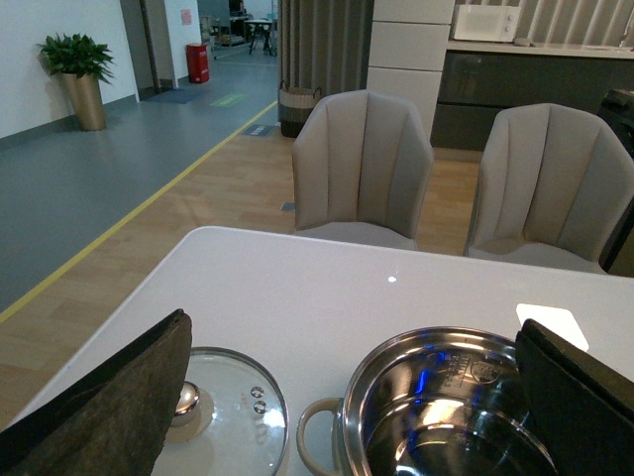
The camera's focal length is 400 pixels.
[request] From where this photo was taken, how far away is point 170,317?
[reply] Approximately 9.4cm.
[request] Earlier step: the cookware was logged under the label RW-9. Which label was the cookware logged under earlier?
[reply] The cookware was logged under the label RW-9.
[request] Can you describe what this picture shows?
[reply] A metal pot and a glass lid sit on a white table with two padded chairs behind it, in a room with a potted plant in the background and dark gripper fingers at the lower edges.
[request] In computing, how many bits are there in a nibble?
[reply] Four bits
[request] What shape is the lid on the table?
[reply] Round
